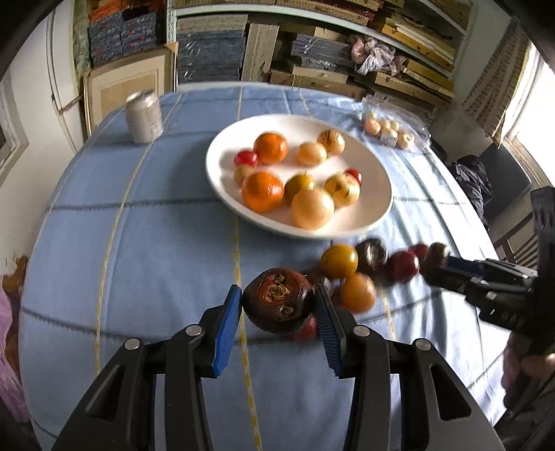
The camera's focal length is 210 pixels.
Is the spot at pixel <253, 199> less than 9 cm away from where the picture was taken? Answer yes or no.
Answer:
no
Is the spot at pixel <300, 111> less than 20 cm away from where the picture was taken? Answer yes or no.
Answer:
no
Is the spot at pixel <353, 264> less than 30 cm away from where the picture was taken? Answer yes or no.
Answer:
yes
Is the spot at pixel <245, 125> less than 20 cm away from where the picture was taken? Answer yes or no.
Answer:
no
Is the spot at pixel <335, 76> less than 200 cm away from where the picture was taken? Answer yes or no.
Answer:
yes
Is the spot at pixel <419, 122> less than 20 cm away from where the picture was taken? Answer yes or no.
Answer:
no
